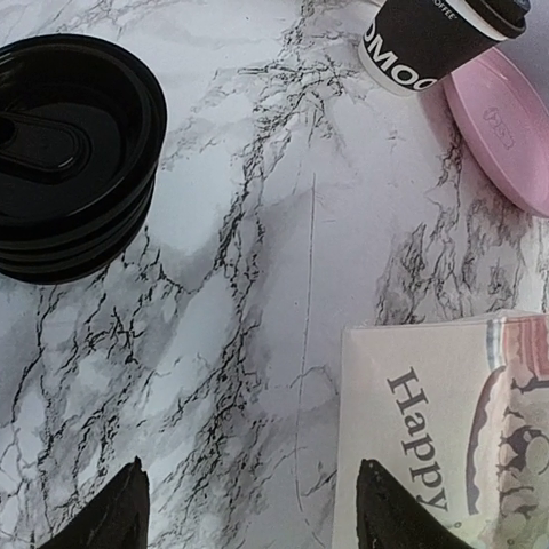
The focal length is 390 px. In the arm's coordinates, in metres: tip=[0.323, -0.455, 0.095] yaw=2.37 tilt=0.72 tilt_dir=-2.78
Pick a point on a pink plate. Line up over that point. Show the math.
Pink plate: at (504, 120)
Where the gripper would land: (191, 433)
Offset right in the picture ≈ 0.304 m
Offset up in the picture ≈ 0.254 m
Picture right, in the arm's axes = (cos(yaw), sin(yaw)) = (cos(2.37), sin(2.37)) = (-0.717, 0.697)
Picture up, in the arm's axes = (-sin(yaw), cos(yaw)) = (-0.697, -0.717)
Move = offset right · picture right + offset up · picture up = 0.304 · (-0.717, 0.697) + 0.254 · (-0.697, -0.717) = (-0.395, 0.030) m
Goal = tip + move = (0.323, -0.455) + (-0.395, 0.030) = (-0.072, -0.425) m
Distance to move = √((-0.395)² + 0.030²) = 0.396 m
Already lined up (within 0.02 m)? 0.396 ≥ 0.02, so no
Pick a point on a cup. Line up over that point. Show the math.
Cup: at (418, 40)
Where the gripper would land: (191, 433)
Offset right in the picture ≈ 0.129 m
Offset up in the picture ≈ 0.229 m
Picture right, in the arm's axes = (cos(yaw), sin(yaw)) = (cos(2.37), sin(2.37)) = (-0.717, 0.697)
Picture up, in the arm's axes = (-sin(yaw), cos(yaw)) = (-0.697, -0.717)
Move = offset right · picture right + offset up · picture up = 0.129 · (-0.717, 0.697) + 0.229 · (-0.697, -0.717) = (-0.252, -0.074) m
Goal = tip + move = (0.323, -0.455) + (-0.252, -0.074) = (0.071, -0.529) m
Distance to move = √((-0.252)² + (-0.074)²) = 0.263 m
Already lined up (within 0.02 m)? 0.263 ≥ 0.02, so no
